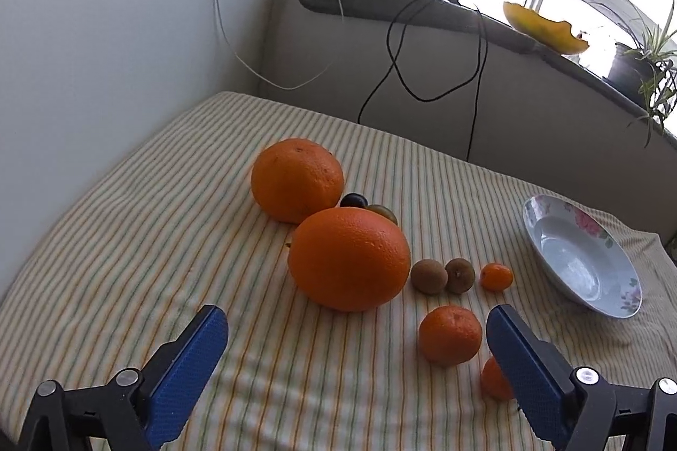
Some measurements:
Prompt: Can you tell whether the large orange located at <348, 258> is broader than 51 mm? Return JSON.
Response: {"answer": true}

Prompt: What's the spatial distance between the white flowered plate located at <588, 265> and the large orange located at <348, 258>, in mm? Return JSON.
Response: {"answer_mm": 305}

